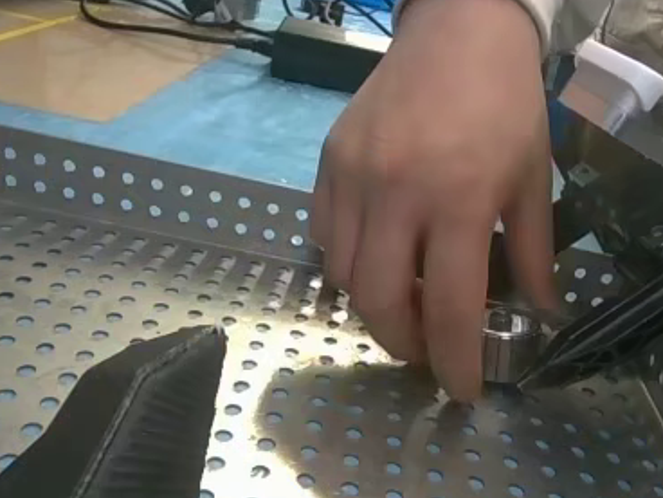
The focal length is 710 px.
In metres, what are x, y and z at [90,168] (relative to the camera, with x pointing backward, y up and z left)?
(-0.359, 0.039, 0.118)

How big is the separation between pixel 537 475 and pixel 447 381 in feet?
0.155

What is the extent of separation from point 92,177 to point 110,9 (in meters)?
0.571

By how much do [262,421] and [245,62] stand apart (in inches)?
23.13

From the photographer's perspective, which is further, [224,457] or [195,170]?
[195,170]

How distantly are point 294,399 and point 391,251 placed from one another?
66 millimetres

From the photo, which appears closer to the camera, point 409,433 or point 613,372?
point 409,433

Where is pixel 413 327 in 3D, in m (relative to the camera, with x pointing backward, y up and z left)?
(-0.270, -0.030, -0.032)

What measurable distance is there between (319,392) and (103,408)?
0.653ft

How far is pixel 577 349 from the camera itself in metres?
0.277

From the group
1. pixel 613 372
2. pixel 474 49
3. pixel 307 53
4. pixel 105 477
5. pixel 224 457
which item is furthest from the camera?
pixel 307 53

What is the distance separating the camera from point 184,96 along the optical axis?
0.597m

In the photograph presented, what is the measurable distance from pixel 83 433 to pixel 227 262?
27.7cm

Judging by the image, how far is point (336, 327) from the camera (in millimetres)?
313

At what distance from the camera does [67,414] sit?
74mm

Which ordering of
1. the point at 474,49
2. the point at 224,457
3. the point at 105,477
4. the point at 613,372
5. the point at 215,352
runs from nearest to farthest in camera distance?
the point at 105,477 → the point at 215,352 → the point at 224,457 → the point at 474,49 → the point at 613,372

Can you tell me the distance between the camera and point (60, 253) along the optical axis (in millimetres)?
325

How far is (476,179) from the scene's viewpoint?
0.830 feet

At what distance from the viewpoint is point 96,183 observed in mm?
360

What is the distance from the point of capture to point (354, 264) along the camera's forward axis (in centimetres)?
27.0

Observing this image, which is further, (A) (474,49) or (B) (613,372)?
(B) (613,372)

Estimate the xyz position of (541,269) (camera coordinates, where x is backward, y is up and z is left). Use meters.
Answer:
(-0.284, -0.009, -0.086)

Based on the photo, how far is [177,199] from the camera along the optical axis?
0.359 metres
